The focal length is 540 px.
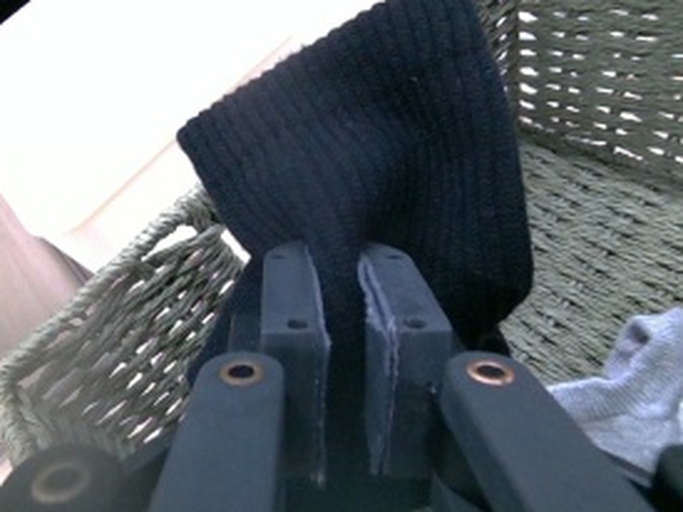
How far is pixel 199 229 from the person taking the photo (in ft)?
0.592

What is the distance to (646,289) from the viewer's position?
9.15 inches

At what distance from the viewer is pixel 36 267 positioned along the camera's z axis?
1.171ft

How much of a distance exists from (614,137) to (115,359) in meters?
0.239

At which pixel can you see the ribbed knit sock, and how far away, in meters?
(381, 142), 0.110 meters

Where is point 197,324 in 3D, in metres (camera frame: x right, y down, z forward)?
(-0.056, 0.026, 0.204)

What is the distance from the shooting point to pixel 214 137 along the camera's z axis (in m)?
0.110

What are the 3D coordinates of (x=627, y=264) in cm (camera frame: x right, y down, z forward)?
(11.9, 0.4, 24.0)

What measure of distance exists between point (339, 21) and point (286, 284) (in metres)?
0.367

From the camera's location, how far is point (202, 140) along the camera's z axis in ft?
0.362

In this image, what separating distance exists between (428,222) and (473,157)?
0.017 metres

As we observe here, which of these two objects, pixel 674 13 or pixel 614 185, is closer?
pixel 674 13

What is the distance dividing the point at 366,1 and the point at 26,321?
33.4 centimetres

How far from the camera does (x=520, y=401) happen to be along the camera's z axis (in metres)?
0.068

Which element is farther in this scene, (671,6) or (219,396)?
(671,6)

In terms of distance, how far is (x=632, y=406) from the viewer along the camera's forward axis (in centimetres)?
17.7

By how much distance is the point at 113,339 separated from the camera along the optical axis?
17.8 cm

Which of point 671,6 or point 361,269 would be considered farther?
point 671,6
